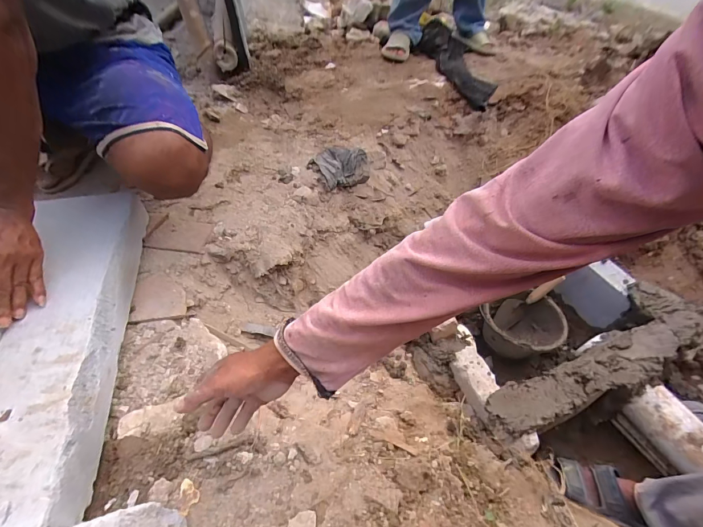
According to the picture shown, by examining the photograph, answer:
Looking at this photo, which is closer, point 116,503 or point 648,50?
point 116,503

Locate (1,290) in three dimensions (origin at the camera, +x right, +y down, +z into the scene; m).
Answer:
(-0.485, 0.038, 0.465)

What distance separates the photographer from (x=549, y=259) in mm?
246

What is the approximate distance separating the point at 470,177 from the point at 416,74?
0.581 m

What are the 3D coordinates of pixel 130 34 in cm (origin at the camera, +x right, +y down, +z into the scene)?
(-43.5, -45.1, 66.0)

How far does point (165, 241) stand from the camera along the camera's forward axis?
0.744m

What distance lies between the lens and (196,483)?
45.1cm

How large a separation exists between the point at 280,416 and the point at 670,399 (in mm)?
923

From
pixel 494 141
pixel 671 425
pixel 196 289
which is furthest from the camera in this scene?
pixel 494 141

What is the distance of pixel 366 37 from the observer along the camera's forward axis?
177.9 cm

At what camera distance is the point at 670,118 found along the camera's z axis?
7.14 inches

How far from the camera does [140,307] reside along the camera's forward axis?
2.057ft

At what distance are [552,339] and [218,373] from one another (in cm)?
95.2

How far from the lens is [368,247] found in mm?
1046

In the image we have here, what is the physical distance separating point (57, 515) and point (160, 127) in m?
0.492

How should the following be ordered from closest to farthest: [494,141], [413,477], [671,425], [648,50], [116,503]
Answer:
[116,503], [413,477], [671,425], [494,141], [648,50]

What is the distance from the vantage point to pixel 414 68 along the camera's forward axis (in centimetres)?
149.2

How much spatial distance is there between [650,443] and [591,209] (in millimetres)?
961

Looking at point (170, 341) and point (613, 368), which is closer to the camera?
point (170, 341)

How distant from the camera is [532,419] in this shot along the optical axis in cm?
71.3

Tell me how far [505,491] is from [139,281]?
0.768 meters

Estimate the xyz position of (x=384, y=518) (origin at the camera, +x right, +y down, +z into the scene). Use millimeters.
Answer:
(45, 352, 463)

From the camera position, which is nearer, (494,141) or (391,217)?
(391,217)
